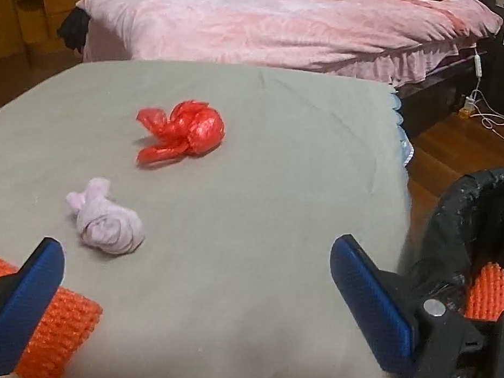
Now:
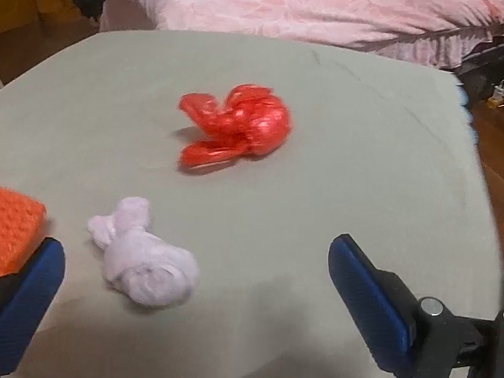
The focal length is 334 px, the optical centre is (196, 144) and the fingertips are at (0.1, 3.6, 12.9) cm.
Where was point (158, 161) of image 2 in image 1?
[121, 162]
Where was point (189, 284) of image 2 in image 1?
[133, 232]
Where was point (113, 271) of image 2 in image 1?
[82, 226]
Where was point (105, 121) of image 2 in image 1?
[82, 136]
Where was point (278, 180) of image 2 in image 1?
[213, 173]
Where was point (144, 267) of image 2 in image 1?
[101, 218]
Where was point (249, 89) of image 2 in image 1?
[190, 103]
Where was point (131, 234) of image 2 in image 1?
[95, 200]
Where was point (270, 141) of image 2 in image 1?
[206, 143]
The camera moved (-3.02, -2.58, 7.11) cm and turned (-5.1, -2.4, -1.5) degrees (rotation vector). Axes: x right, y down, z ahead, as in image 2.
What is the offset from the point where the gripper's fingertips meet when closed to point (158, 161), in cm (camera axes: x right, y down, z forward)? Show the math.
Same point in image 1: (121, 162)
Lens distortion: small
Without the rotation = (121, 162) rotated by (5.1, 2.4, 1.5) degrees = (136, 130)
Shift in y = 130 − 161 = -31 px
Pixels from centre = 130 − 144 = -14 px
Depth = (focal length × move down − pixels from centre × move ahead) / shift = (334 × (-2.58) − (-14) × 7.11) / (-31) = (-861.72 − (-99.54)) / (-31) = -762.18 / (-31) = 24.6 cm
Right of the camera = (x − centre x) × depth / focal length = (158 − 196) × 24.6 / 334 = -2.8 cm
Down from the camera = (y − centre y) × depth / focal length = (161 − 144) × 24.6 / 334 = 1.3 cm
From the fingertips = (right, down, depth) − fingertips = (-2.8, 1.3, 24.6) − (0.1, 3.6, 12.9) = (-2.9, -2.3, 11.7) cm
Between the fingers? no
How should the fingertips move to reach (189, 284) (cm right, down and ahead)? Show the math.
Same point in image 1: (133, 232)
Lens distortion: small
Without the rotation = (133, 232) rotated by (5.1, 2.4, 1.5) degrees = (147, 199)
Shift in y = 199 − 284 = -85 px
Pixels from centre = 199 − 144 = 55 px
Depth = (focal length × move down − pixels from centre × move ahead) / shift = (334 × (-2.58) − 55 × 7.11) / (-85) = (-861.72 − 391.05) / (-85) = -1252.77 / (-85) = 14.7 cm
Right of the camera ≈ -0.4 cm
Down from the camera ≈ 6.6 cm
From the fingertips = (right, down, depth) − fingertips = (-0.4, 6.6, 14.7) − (0.1, 3.6, 12.9) = (-0.5, 3.0, 1.8) cm
Between the fingers? no
